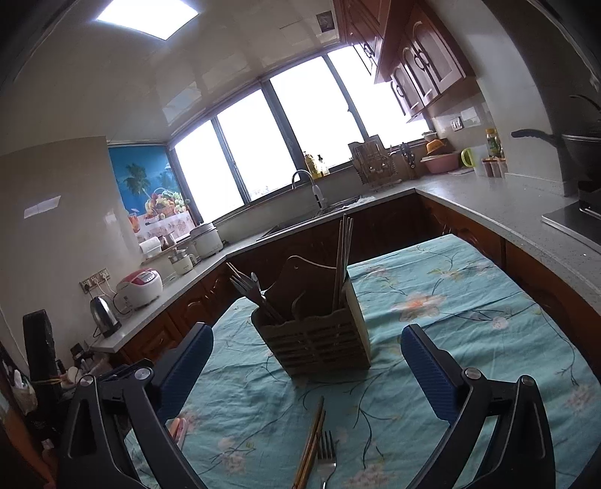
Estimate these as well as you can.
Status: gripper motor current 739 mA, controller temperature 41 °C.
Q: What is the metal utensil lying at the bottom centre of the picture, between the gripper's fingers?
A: A fork
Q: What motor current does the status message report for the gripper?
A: The gripper motor current is reported as 739 mA.
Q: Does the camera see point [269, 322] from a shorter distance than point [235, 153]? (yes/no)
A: Yes
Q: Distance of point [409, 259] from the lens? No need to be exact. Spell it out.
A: Fifty-three centimetres
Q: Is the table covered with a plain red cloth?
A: No, the cloth on it is light blue with a floral pattern.
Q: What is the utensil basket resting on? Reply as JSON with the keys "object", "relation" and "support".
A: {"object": "utensil basket", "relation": "on", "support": "cloth-covered table"}
